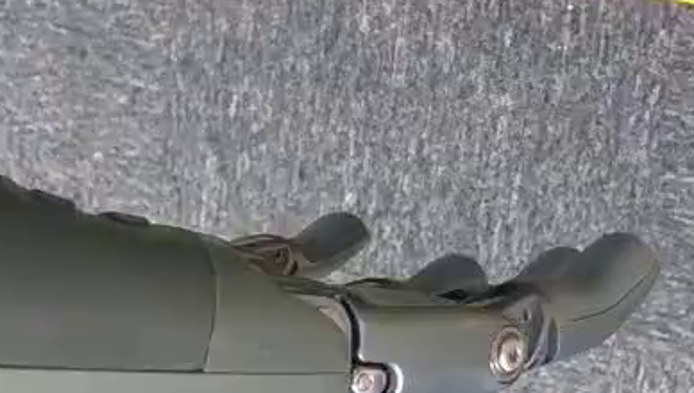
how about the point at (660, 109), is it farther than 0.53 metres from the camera yes
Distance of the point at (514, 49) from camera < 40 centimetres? no
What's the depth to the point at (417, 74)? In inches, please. 30 inches
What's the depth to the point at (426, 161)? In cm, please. 79 centimetres
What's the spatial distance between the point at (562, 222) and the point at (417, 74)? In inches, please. 8 inches
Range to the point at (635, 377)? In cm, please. 75 centimetres
